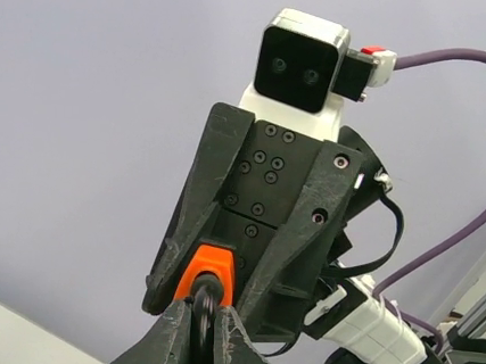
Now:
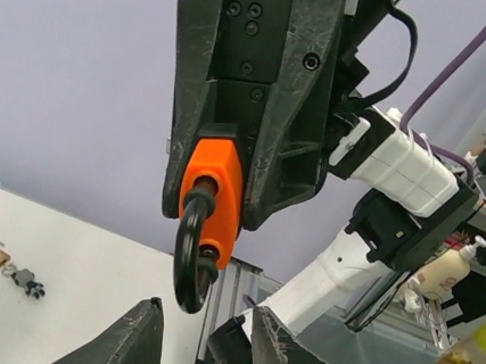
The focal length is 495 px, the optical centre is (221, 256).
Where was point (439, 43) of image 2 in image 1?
[417, 227]
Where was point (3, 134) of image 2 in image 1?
[4, 247]
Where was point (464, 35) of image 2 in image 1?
[439, 223]
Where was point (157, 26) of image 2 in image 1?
[170, 177]
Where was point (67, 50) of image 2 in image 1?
[84, 184]
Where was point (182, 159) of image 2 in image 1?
moved
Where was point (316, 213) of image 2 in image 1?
[294, 363]
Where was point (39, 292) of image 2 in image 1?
out of view
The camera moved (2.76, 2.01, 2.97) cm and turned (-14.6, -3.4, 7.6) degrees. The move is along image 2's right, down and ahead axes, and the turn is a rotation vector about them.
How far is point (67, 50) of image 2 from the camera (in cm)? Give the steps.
In image 1: (84, 184)
Lens distortion: small
With the camera's turn undone = (84, 184) rotated by (14.6, 3.4, -7.6) degrees = (90, 68)
Parallax in x = 90 - 67 = 23 px
Pixels from centre = 90 - 221 = -131 px
Depth = (focal length · move right - pixels from centre · move ahead) / parallax = (495 · 2.76 - (-131) · 2.97) / 23 = (1366.2 - (-389.07)) / 23 = 1755.27 / 23 = 76.3 cm
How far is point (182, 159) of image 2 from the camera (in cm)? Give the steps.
In image 1: it moved, so can't triangulate
Estimated depth ≈ 19.4 cm
